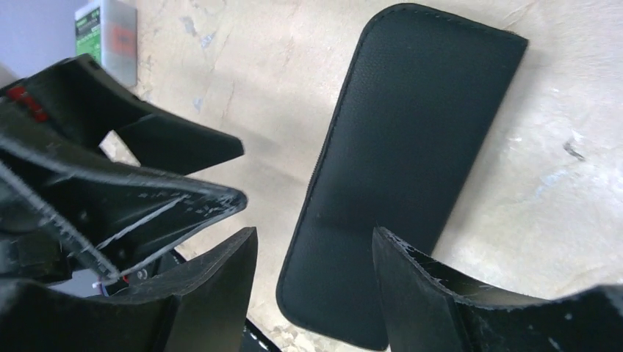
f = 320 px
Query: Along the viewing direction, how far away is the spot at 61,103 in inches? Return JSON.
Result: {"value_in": 7.3}
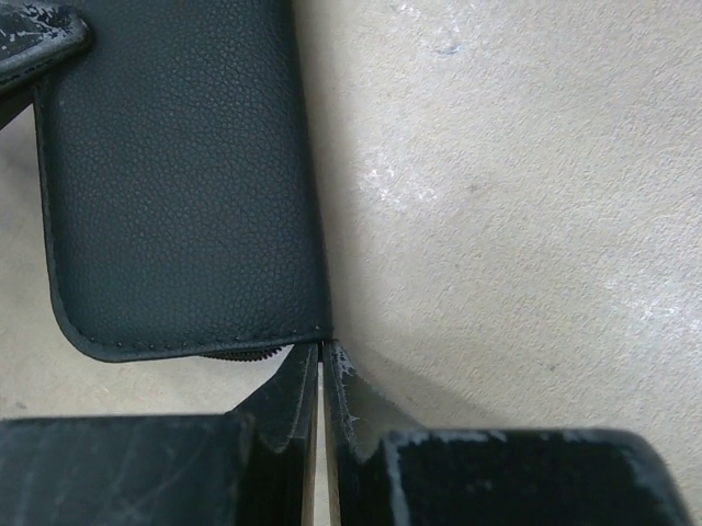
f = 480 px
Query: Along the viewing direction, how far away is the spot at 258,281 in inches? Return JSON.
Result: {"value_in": 5.6}
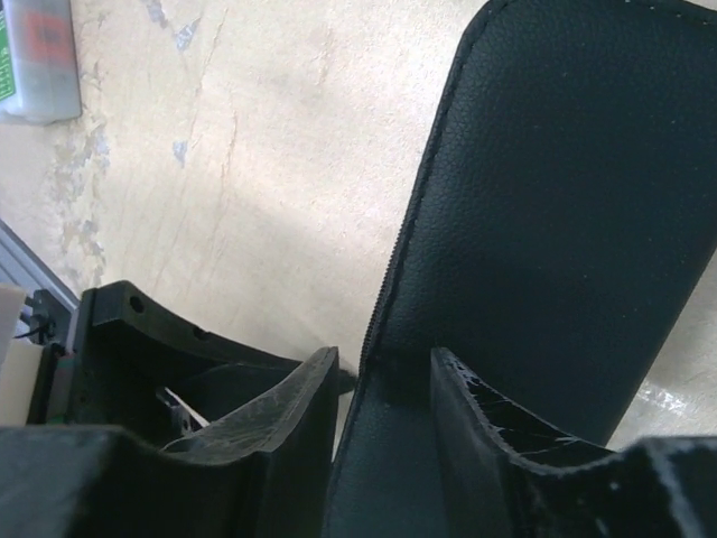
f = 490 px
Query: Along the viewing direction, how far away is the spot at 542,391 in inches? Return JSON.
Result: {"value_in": 6.0}
